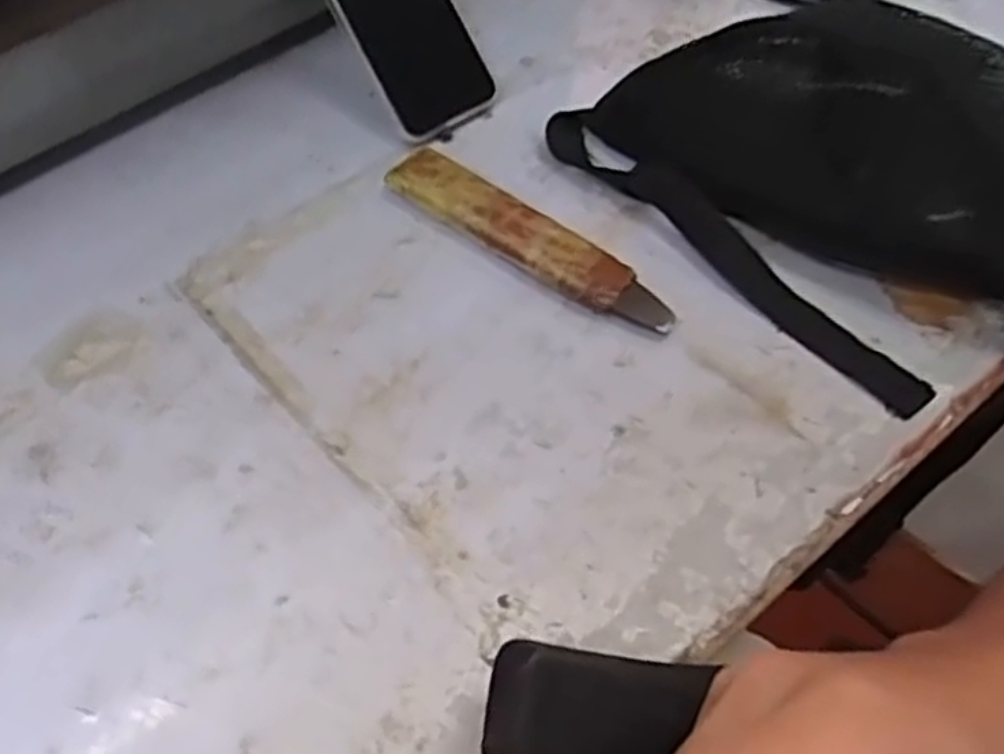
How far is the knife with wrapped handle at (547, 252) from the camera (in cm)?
51.3
